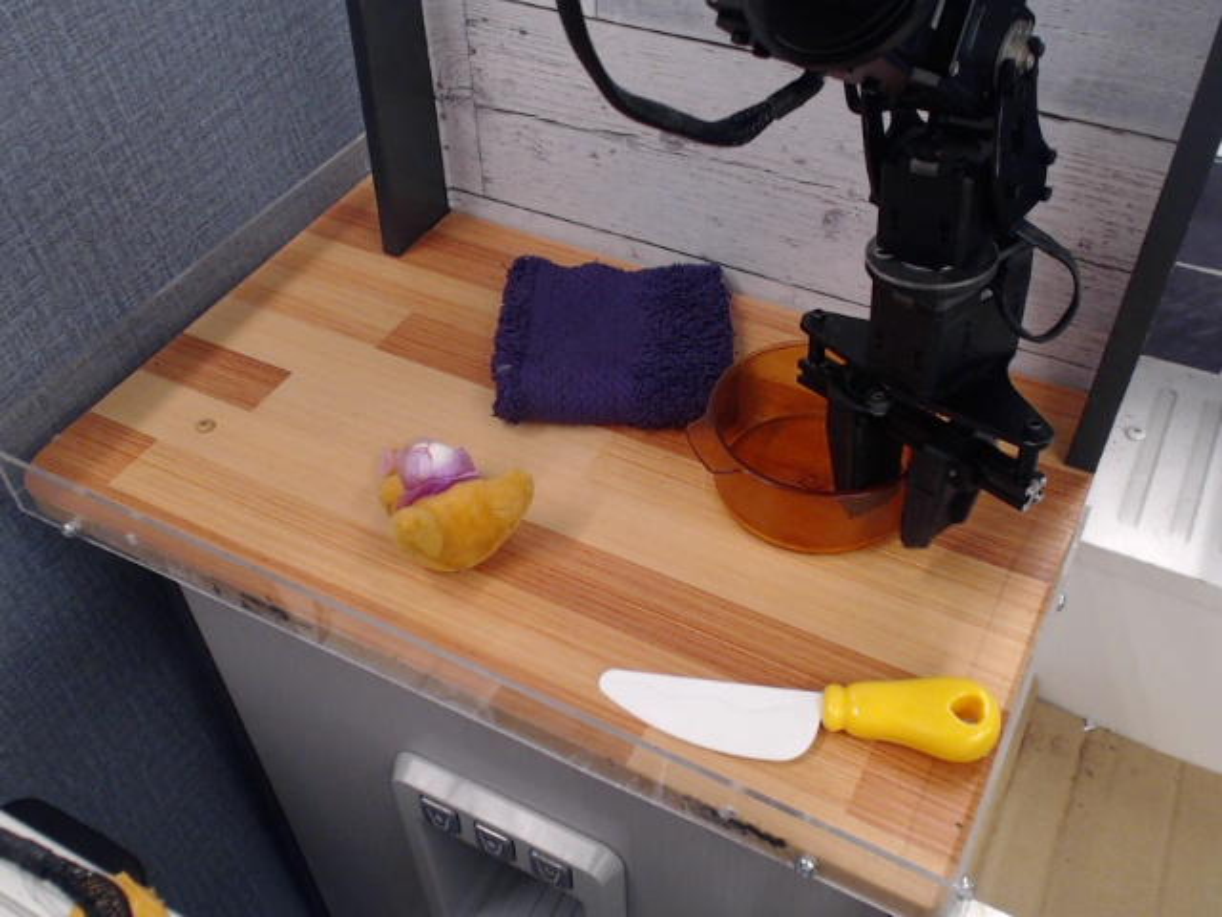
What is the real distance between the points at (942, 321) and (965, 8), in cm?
10.0
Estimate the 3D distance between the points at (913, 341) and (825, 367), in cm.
6.0
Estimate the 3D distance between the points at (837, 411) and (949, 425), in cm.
4.3
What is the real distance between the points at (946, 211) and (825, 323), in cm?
8.4
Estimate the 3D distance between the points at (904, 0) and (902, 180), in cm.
9.7
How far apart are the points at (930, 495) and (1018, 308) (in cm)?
6.8
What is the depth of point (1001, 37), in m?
0.30
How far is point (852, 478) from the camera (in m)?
0.42
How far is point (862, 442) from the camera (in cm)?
41.5
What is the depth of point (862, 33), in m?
0.25
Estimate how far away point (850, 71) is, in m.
0.27
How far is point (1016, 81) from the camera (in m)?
0.31
